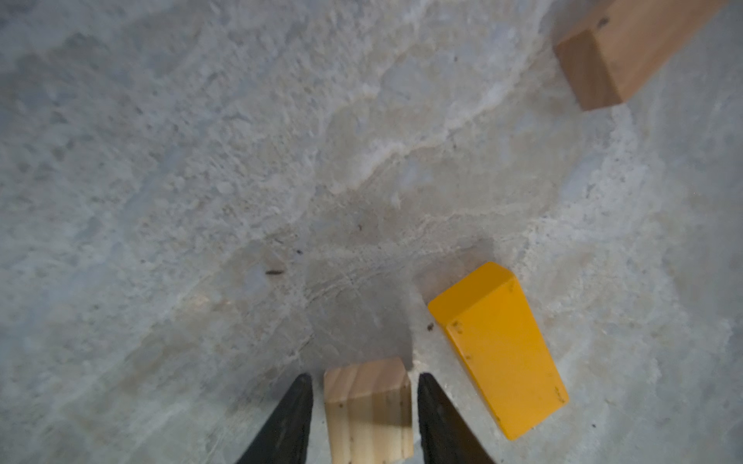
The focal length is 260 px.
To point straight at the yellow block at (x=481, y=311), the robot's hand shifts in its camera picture up.
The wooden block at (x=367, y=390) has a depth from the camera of 0.08 meters.
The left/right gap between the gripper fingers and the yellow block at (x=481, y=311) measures 0.04 meters to the right.
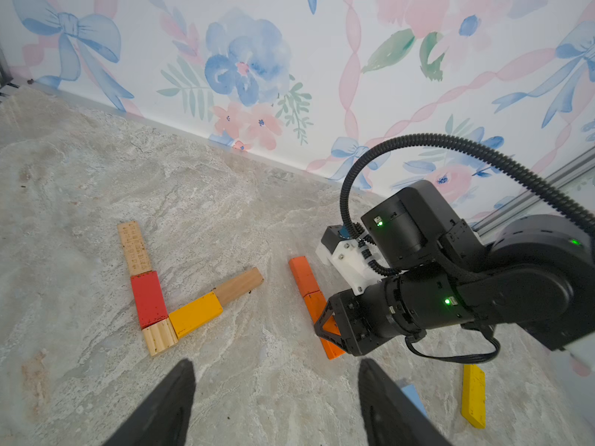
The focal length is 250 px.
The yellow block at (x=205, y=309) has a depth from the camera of 0.32 meters.
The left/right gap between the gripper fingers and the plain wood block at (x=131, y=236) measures 0.19 meters to the left.
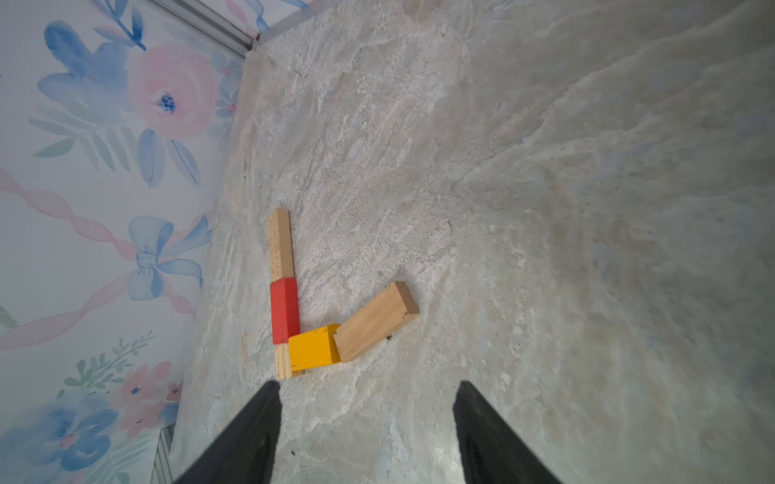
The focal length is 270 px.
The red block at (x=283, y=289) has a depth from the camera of 0.28 meters.
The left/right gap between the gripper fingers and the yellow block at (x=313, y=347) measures 0.05 meters to the left.
